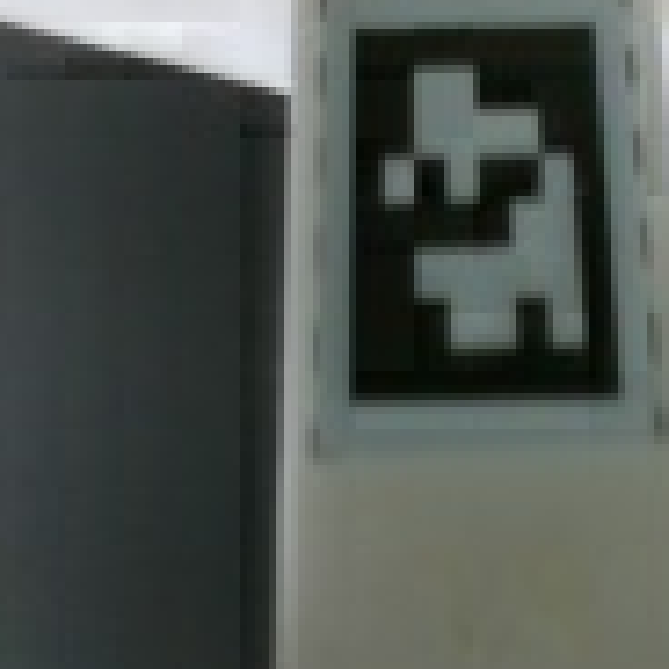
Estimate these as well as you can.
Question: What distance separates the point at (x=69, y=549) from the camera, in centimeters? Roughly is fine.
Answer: The point at (x=69, y=549) sits about 34cm away.

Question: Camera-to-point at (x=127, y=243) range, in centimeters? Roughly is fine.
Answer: About 27cm.

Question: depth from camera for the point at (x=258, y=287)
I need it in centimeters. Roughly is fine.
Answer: About 27cm from the camera.

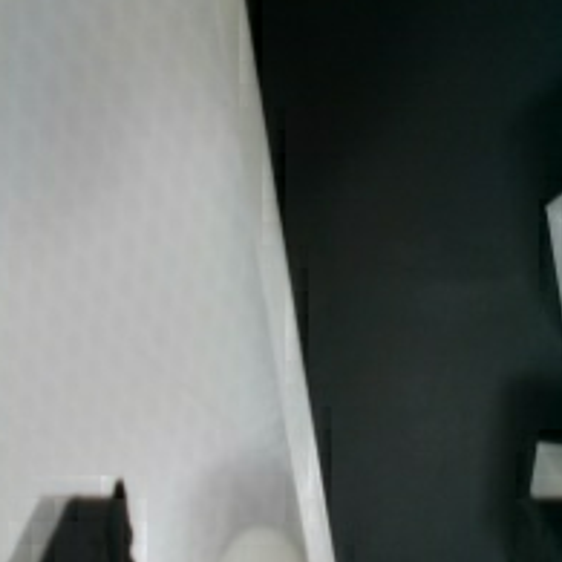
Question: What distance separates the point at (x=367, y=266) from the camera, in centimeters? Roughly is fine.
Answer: The point at (x=367, y=266) sits about 14cm away.

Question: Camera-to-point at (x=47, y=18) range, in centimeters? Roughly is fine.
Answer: About 12cm.

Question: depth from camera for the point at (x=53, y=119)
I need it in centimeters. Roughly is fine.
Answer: About 12cm from the camera.

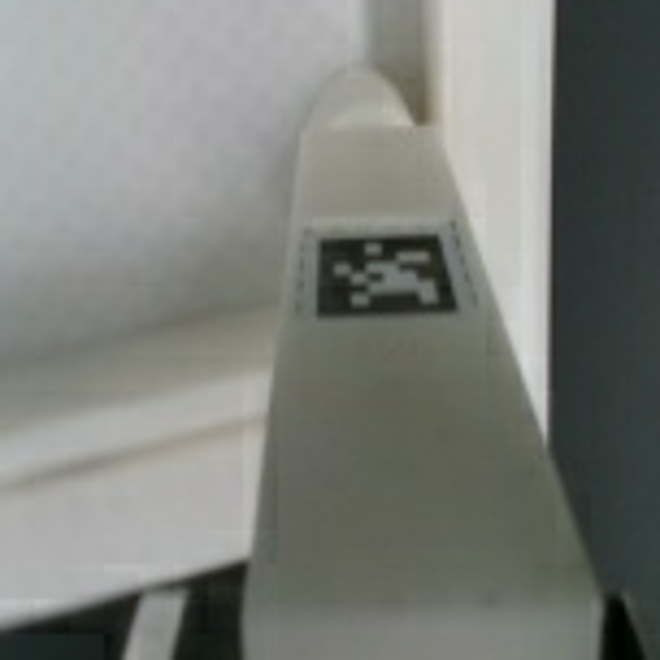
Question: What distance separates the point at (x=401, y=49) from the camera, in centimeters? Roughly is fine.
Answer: The point at (x=401, y=49) sits about 18cm away.

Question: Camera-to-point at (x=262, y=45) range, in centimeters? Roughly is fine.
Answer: About 18cm.

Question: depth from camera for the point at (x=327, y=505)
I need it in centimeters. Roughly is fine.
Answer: About 7cm from the camera.

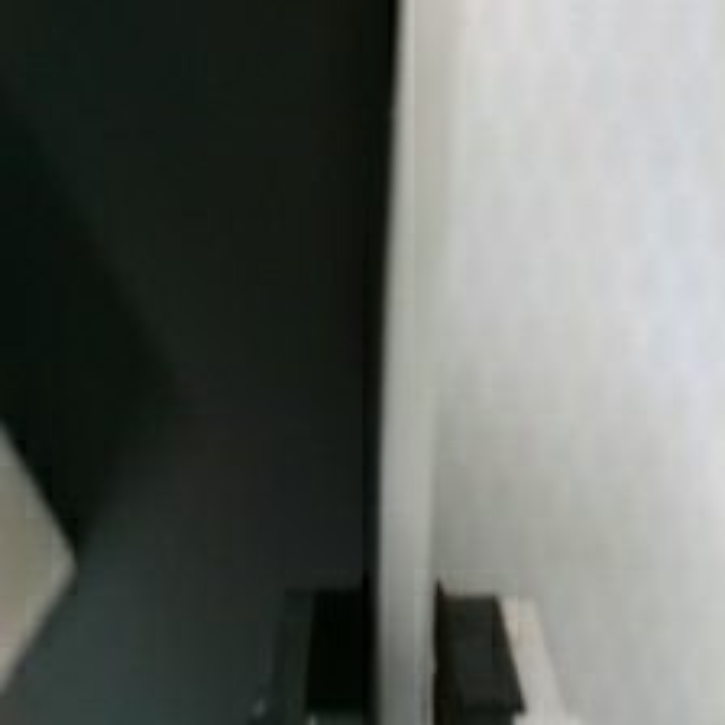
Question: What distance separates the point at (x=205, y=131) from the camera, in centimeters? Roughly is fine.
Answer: The point at (x=205, y=131) sits about 10cm away.

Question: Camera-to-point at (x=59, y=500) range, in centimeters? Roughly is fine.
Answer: About 12cm.

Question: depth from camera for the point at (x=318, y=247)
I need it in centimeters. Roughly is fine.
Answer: About 10cm from the camera.

